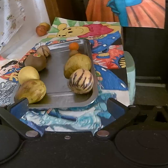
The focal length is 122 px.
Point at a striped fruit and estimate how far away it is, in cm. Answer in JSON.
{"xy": [81, 81], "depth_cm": 21.8}
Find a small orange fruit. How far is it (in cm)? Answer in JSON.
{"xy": [73, 46], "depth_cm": 39.1}
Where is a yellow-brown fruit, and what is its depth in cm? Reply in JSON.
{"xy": [32, 91], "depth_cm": 23.1}
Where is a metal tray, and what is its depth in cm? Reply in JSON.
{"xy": [60, 61], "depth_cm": 37.3}
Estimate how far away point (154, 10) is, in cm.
58.7
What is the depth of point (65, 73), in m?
0.276
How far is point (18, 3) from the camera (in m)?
0.502
